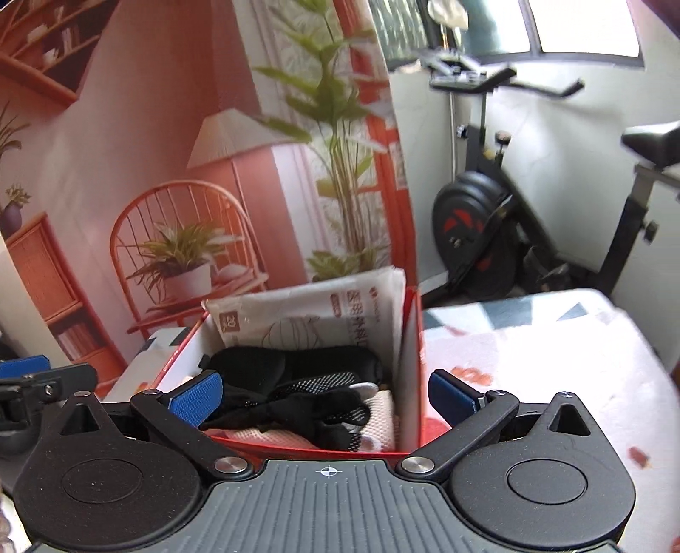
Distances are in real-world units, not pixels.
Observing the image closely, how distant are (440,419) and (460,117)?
137.2 centimetres

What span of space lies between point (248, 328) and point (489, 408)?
1.257 ft

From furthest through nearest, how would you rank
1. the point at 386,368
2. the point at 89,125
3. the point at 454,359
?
the point at 89,125 → the point at 454,359 → the point at 386,368

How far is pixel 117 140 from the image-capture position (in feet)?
2.049

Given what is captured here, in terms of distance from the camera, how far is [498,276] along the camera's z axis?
1.054 m

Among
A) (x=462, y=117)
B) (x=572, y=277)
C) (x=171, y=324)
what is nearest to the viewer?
(x=572, y=277)

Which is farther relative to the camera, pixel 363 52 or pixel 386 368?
pixel 363 52

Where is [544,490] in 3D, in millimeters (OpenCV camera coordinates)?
(42, 37, 42)

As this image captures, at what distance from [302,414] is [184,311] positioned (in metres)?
0.731

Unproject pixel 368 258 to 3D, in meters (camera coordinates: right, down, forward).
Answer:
(0.142, -0.129, 1.026)

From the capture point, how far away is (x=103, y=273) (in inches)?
29.91

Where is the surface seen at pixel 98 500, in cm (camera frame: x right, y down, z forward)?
(-4.1, 3.7, 3.8)

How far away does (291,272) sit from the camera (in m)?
0.970

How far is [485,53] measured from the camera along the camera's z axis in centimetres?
100.2

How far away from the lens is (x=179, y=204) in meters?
0.767

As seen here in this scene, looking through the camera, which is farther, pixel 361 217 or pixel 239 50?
pixel 361 217

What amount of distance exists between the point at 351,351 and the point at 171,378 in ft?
0.776

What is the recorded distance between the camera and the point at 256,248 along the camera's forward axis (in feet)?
2.957

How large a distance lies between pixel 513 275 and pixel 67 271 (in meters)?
1.442

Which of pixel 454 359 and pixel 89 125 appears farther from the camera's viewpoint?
pixel 89 125

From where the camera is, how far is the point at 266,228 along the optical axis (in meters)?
0.884

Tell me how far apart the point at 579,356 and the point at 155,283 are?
100.7 cm

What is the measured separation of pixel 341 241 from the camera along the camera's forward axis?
3.183ft
